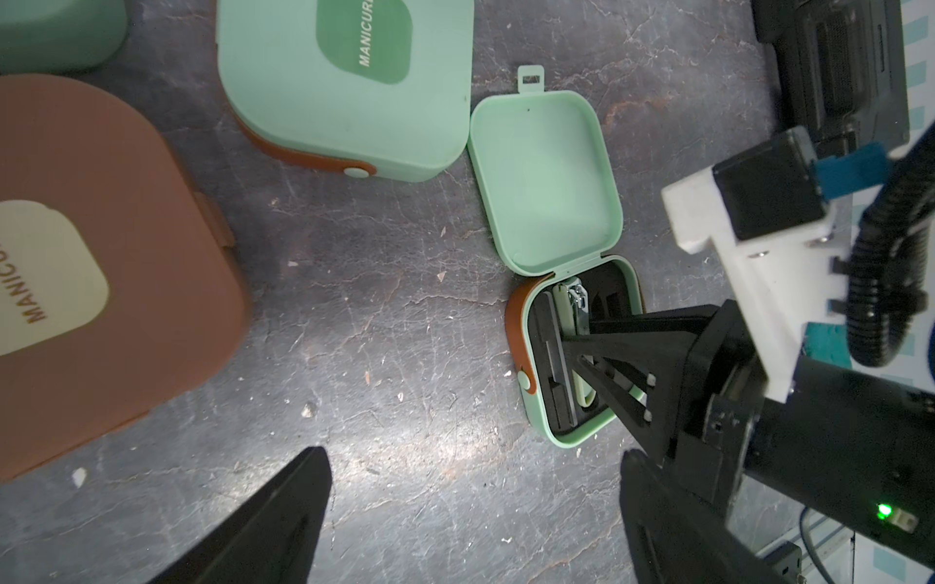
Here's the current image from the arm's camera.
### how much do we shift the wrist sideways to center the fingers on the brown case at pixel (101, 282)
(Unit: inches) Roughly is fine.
Left by 5 inches

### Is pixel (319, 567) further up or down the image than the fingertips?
Down

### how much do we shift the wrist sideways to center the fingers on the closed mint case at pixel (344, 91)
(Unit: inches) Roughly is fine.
Left by 2 inches

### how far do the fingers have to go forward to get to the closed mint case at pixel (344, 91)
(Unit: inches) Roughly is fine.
Around 4 inches

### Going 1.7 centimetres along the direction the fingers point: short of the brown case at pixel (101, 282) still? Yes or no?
Yes

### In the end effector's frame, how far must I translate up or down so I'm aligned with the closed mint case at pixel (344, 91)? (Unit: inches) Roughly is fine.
Up by 4 inches

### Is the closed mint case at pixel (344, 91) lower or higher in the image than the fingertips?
Higher

